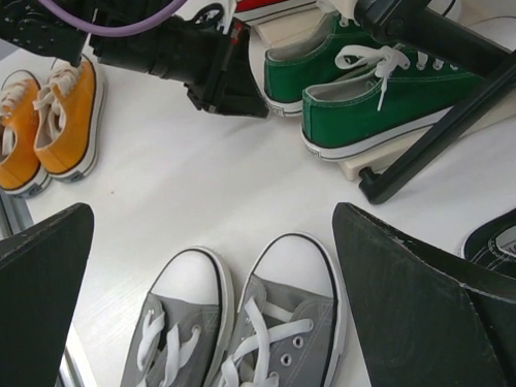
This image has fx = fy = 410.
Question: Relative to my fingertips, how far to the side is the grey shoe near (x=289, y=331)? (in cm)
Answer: right: 5.4 centimeters

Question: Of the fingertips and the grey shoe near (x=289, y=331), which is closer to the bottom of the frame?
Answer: the grey shoe near (x=289, y=331)

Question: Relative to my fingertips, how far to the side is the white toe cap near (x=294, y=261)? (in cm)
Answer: right: 6.7 centimeters

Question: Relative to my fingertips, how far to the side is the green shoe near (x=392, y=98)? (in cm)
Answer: right: 16.2 centimeters

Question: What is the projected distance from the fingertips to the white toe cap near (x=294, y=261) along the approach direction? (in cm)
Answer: ~7.5 centimeters

